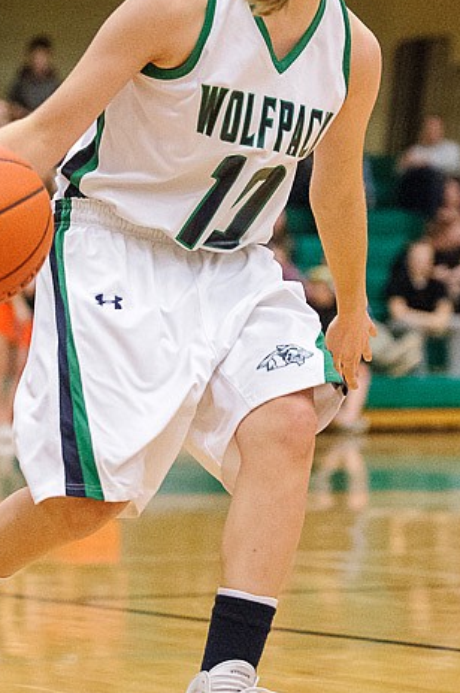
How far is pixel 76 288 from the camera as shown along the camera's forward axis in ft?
12.0

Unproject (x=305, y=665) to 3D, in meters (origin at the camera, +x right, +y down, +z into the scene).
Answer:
(0.17, 0.74, 4.66)

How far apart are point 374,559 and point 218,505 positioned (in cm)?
215

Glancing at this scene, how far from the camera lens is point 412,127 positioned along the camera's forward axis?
21.3m

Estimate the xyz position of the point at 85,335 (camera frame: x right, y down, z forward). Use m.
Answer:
(-0.26, -0.02, 3.61)

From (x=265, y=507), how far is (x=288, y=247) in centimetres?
1189

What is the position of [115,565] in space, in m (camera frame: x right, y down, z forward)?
(-0.38, 0.73, 6.66)

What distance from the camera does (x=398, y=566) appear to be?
21.9 feet

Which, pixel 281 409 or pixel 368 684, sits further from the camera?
pixel 368 684

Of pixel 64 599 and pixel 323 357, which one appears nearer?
pixel 323 357

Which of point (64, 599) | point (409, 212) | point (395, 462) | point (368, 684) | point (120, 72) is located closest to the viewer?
point (120, 72)

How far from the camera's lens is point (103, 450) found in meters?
3.52

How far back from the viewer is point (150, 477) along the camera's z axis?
3603 mm

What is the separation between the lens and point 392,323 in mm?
16025

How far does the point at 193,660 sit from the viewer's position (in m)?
4.70

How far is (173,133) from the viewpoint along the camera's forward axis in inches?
145

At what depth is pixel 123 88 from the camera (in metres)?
3.69

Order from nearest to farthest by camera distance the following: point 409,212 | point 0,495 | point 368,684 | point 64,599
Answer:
point 368,684
point 64,599
point 0,495
point 409,212

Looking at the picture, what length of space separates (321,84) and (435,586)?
2.76 metres

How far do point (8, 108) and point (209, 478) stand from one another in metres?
4.17

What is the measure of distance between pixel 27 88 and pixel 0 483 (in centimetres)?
677

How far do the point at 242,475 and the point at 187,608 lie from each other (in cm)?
210

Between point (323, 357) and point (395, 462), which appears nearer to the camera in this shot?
point (323, 357)
